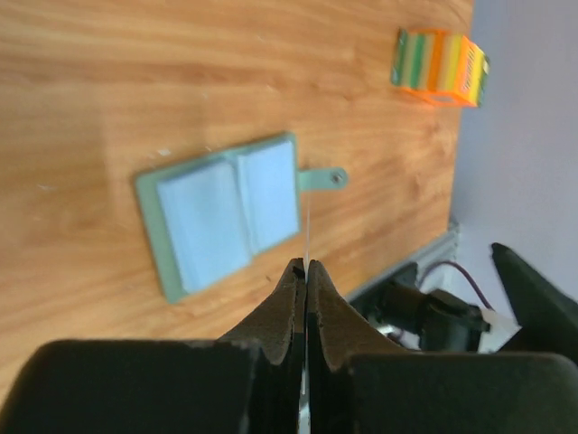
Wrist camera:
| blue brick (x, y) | not in this picture |
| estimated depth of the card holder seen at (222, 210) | 32.2 cm |
